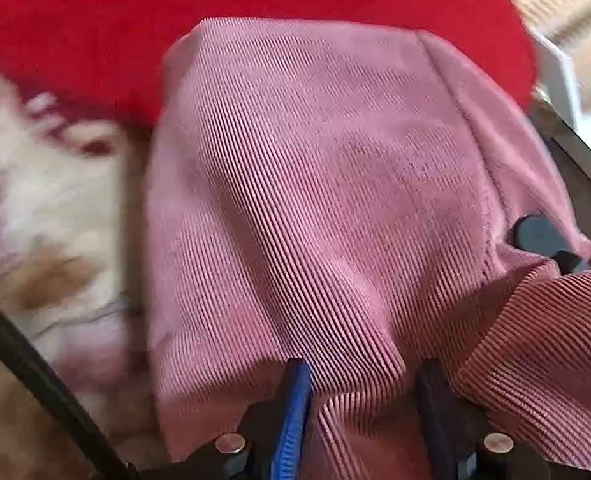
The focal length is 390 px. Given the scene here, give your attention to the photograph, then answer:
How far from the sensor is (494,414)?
0.278 ft

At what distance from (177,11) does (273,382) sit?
36.2 centimetres

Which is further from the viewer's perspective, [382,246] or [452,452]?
[382,246]

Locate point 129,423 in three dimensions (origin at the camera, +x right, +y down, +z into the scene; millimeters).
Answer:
(-79, 80, 154)

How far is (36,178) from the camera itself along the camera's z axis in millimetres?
206

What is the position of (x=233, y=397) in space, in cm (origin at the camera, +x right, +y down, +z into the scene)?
(-2.1, 5.0, 11.8)

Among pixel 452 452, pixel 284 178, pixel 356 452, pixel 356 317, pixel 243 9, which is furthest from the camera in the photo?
pixel 243 9

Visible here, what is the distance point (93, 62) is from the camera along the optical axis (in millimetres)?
302

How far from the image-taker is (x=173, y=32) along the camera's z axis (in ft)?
1.096

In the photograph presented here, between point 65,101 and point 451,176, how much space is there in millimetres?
294

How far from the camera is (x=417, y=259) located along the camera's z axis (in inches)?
5.11

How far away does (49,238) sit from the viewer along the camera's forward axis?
0.628 ft

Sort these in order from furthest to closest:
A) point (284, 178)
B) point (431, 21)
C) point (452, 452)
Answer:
point (431, 21) → point (284, 178) → point (452, 452)

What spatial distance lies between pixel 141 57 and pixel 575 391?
0.397 metres

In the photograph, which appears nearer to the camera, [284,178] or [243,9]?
[284,178]

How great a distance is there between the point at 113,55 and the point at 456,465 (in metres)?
0.389

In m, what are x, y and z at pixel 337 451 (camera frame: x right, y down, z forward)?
(0.010, 0.058, 0.096)

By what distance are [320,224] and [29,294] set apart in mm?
152

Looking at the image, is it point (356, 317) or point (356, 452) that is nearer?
point (356, 452)

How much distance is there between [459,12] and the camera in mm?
504

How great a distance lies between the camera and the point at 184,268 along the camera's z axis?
14.2 cm

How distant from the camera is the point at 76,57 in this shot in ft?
0.956
